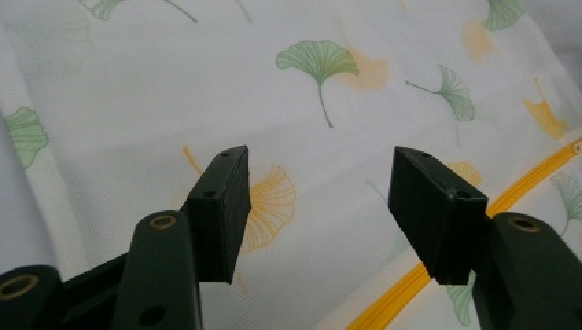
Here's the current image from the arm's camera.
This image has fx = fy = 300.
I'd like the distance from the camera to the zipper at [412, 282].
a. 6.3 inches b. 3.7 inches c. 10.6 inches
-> a.
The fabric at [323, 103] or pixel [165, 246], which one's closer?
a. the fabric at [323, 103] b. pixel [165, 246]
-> b.
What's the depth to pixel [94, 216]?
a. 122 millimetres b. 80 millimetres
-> a.
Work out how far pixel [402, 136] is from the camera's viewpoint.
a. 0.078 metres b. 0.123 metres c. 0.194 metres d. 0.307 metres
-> c.
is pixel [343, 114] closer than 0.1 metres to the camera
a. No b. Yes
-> a.
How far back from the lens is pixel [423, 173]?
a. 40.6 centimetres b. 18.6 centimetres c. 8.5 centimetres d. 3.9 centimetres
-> c.
